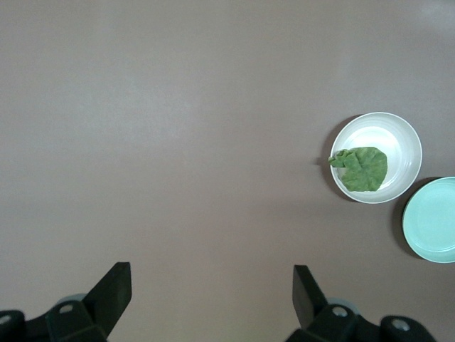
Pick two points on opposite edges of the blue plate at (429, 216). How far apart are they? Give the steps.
True size ≈ 17.8 cm
Opposite edges: (429, 183), (429, 259)
Apparent size = 259 - 183 = 76 px
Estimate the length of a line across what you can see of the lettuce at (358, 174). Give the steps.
True size ≈ 9.7 cm
Opposite edges: (357, 147), (359, 190)
Apparent size = √((359 - 357)² + (190 - 147)²) = 43 px
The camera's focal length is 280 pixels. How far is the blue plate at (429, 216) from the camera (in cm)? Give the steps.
Distance from the camera = focal length · true size / apparent size = 280 · 17.8 / 76 = 65.6 cm
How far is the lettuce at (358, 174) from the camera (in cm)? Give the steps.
Distance from the camera = focal length · true size / apparent size = 280 · 9.7 / 43 = 63.2 cm
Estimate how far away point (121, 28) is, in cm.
58.7
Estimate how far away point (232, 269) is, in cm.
65.4
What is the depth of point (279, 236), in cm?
64.3
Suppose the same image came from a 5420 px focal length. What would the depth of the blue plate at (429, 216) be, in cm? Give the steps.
Distance from the camera = focal length · true size / apparent size = 5420 · 17.8 / 76 = 1269.4 cm
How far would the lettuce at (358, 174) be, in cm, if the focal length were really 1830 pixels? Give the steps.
Distance from the camera = focal length · true size / apparent size = 1830 · 9.7 / 43 = 412.8 cm
